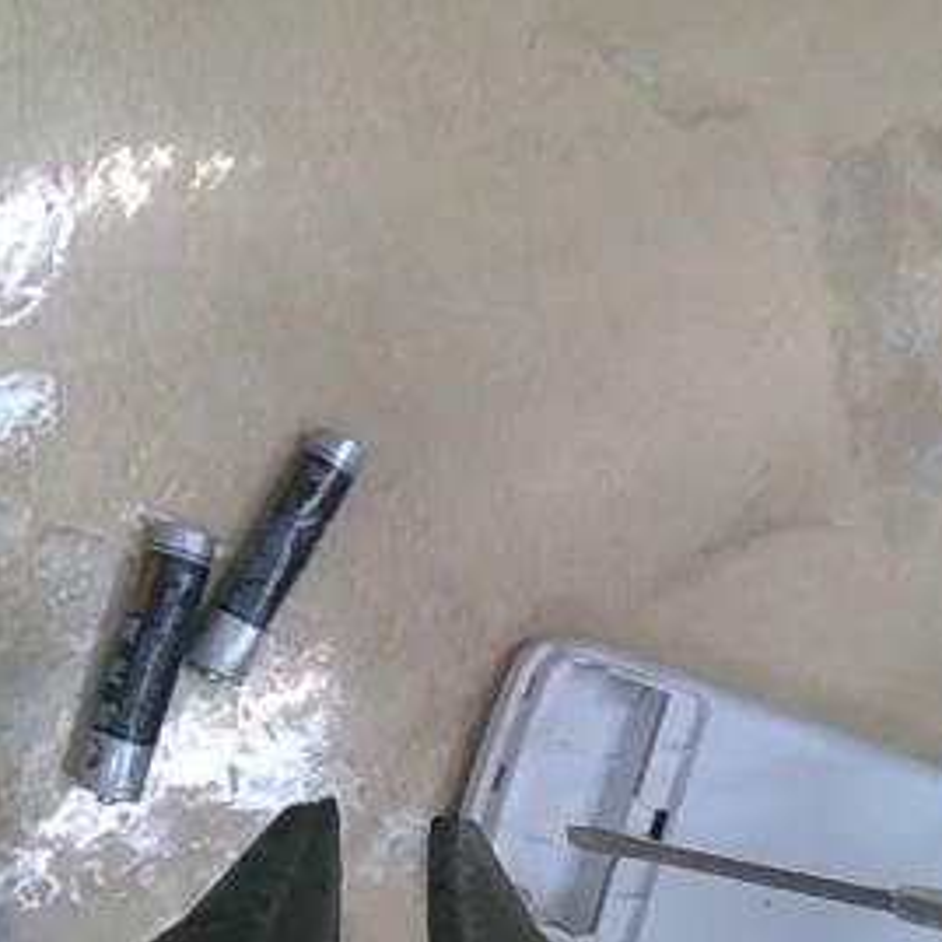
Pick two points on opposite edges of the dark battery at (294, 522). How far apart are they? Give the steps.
True span ~ 4.3 cm
Edge pixels: (207, 674), (343, 437)
Span in the image = sqrt((343 - 207)**2 + (674 - 437)**2) = 273 px
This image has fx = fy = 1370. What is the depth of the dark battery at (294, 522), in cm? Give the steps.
Depth = focal length * true span / span in the image = 1370 * 4.3 / 273 = 21.6 cm
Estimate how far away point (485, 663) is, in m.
0.241
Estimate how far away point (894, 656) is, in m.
0.289
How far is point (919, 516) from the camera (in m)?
0.288
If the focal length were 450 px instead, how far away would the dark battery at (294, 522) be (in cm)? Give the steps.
Depth = focal length * true span / span in the image = 450 * 4.3 / 273 = 7.1 cm
